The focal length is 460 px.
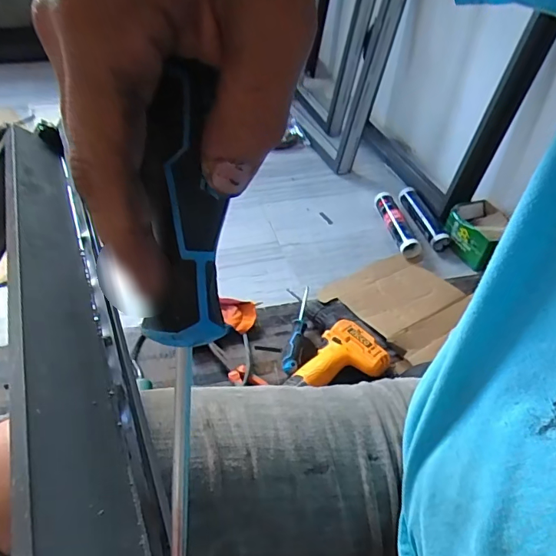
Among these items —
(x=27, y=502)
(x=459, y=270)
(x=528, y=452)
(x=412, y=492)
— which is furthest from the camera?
(x=459, y=270)

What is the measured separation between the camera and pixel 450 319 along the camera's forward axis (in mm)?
921

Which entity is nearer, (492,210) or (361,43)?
(492,210)

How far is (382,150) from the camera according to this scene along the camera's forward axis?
4.614 feet

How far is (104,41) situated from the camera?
11.9 centimetres

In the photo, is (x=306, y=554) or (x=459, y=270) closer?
(x=306, y=554)

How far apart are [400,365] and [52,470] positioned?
27.73 inches

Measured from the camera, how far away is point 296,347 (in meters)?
0.833

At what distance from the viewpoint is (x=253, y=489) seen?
276 mm

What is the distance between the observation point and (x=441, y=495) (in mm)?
257

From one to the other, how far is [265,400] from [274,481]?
5.7 cm

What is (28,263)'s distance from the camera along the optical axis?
0.308m

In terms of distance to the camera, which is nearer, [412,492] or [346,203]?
[412,492]

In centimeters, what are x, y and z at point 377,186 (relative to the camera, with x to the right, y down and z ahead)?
(27.4, -25.1, 127.5)

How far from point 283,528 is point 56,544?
0.138 metres

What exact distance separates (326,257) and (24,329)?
2.763 feet

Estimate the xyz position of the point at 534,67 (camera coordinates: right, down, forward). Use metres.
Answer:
(0.509, -0.417, 0.918)

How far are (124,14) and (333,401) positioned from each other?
0.287 metres

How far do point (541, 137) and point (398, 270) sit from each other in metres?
0.428

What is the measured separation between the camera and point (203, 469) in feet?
0.878

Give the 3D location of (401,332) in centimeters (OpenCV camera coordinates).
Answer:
(23.7, 10.6, 88.8)

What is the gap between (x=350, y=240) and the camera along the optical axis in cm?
111.6

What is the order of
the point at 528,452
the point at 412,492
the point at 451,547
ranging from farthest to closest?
the point at 412,492 → the point at 451,547 → the point at 528,452
